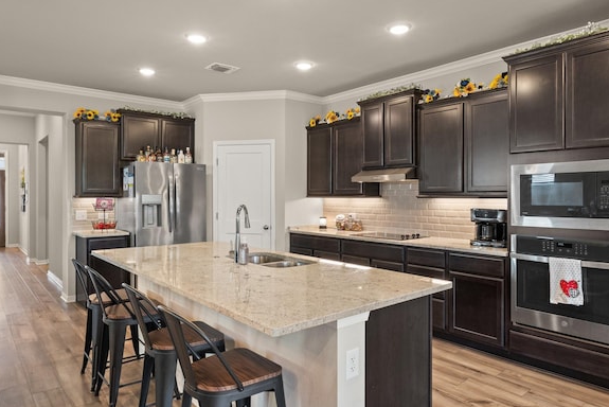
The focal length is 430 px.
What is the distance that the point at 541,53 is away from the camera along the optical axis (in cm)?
318

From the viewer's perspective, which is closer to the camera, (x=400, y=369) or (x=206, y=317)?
(x=400, y=369)

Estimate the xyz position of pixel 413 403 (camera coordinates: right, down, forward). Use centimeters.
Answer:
(58, 105, 226)

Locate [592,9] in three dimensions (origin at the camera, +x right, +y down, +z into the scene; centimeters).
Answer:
(213, -144, 315)

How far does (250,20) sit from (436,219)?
2787mm

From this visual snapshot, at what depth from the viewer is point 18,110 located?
5317 mm

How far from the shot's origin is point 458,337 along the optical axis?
12.5ft

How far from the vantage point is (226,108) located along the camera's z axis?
5.85 m

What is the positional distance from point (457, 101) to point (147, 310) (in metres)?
3.25

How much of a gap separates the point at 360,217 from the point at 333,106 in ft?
5.37

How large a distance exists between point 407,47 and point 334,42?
2.26 ft

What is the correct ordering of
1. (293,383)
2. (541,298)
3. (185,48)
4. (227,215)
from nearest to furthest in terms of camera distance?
1. (293,383)
2. (541,298)
3. (185,48)
4. (227,215)

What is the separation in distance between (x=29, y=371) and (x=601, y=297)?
4208 mm

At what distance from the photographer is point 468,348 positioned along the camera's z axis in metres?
3.77

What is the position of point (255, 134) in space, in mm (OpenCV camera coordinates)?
(-653, -932, 5778)

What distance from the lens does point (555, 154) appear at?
312 cm

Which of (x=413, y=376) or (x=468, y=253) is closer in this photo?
(x=413, y=376)

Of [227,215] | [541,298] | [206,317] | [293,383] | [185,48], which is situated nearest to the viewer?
[293,383]

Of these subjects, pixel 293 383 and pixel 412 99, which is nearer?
pixel 293 383

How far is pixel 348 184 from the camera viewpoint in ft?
17.6

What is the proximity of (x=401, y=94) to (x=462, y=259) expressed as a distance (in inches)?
72.6

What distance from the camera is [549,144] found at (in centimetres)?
314

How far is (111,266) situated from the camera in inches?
204
